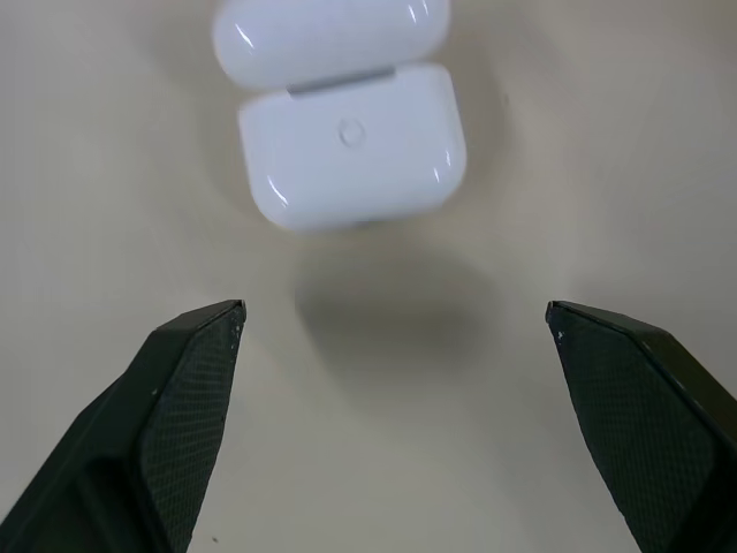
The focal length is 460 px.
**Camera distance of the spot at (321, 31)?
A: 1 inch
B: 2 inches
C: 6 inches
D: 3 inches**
D

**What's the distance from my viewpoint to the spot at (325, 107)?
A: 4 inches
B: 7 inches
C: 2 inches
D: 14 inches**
A

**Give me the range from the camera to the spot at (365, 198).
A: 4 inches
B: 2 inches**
A

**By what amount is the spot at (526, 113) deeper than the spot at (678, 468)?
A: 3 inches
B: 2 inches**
B

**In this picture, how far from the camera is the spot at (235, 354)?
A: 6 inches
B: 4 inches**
B

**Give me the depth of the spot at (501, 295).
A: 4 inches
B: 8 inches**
A

